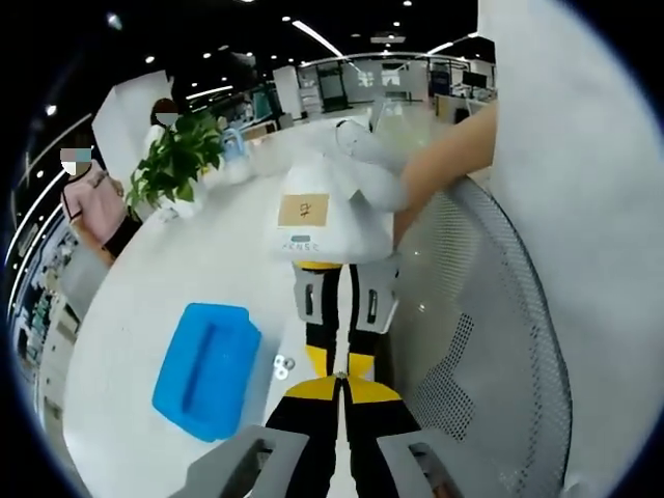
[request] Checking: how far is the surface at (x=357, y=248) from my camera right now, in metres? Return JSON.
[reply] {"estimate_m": 0.096}
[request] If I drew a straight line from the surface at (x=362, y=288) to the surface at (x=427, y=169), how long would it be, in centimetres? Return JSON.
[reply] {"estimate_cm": 12.3}
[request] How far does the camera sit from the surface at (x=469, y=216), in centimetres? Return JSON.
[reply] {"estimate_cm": 18.4}
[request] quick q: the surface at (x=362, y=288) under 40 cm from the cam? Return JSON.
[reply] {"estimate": true}
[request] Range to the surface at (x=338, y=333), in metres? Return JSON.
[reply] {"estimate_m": 0.263}
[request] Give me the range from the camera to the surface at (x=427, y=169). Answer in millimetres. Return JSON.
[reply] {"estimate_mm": 173}
